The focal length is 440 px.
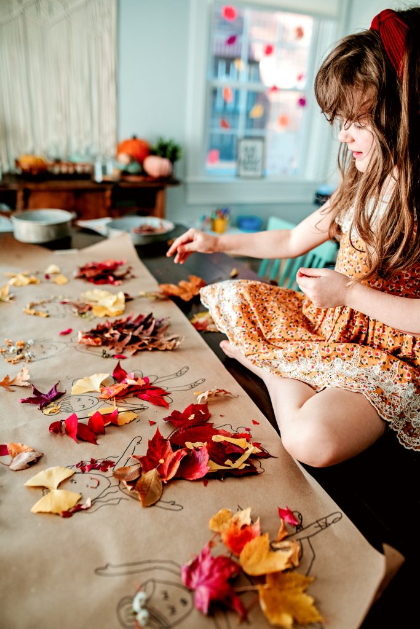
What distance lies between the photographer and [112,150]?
3059 millimetres

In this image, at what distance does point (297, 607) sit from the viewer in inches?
17.2

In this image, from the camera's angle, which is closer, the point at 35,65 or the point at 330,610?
the point at 330,610

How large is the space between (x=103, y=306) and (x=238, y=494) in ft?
2.19

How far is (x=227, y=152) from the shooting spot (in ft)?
11.8

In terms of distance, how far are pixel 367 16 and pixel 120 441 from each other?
12.1 ft

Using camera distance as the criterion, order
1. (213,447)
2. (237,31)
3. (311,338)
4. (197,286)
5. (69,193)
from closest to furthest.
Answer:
(213,447) → (311,338) → (197,286) → (69,193) → (237,31)

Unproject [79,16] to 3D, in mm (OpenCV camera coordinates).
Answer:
(-794, -1814, 2705)

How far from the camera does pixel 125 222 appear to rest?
1689mm

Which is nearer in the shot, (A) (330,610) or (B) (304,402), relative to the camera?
(A) (330,610)

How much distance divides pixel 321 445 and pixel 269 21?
3.54 metres

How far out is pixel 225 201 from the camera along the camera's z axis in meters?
3.55

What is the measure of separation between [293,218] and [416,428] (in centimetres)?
335

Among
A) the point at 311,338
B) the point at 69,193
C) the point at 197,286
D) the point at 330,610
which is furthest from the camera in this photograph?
the point at 69,193

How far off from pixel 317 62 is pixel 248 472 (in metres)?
3.68

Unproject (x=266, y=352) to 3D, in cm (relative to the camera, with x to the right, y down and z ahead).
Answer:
(11, 7, 86)

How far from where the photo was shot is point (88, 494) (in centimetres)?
56

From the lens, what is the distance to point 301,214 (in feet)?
12.8

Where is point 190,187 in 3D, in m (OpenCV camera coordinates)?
(-0.15, -0.97, 3.39)

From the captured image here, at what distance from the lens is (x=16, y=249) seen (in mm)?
1440

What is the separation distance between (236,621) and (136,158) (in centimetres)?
290

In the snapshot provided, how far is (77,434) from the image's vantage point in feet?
2.16
